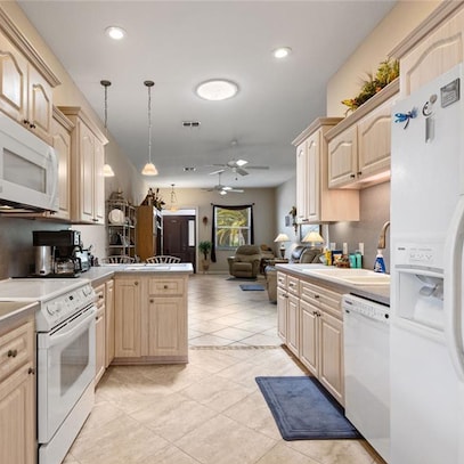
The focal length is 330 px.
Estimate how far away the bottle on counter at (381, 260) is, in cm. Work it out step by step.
Edge pixels: (379, 248), (380, 272)
Real size ~ 19.6 cm
Size in pixels = sqrt((380 - 379)**2 + (272 - 248)**2) = 24 px
Depth = focal length * real size / size in pixels = 330 * 19.6 / 24 = 269.5 cm
